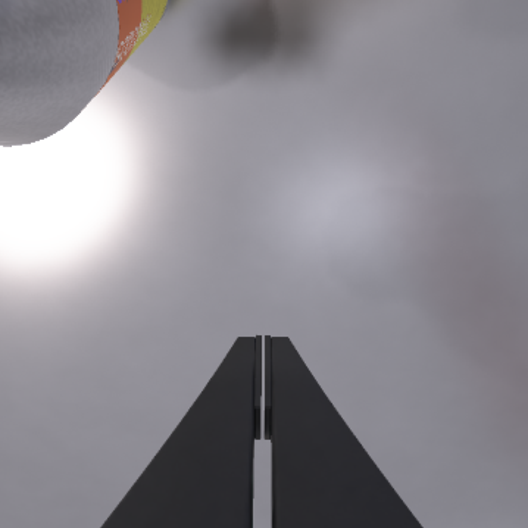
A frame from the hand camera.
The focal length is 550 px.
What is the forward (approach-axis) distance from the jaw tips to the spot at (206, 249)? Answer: 160 mm
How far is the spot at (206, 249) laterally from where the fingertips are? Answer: 34 mm to the left
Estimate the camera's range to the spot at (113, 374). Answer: 371 mm
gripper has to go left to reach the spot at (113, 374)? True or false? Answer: True
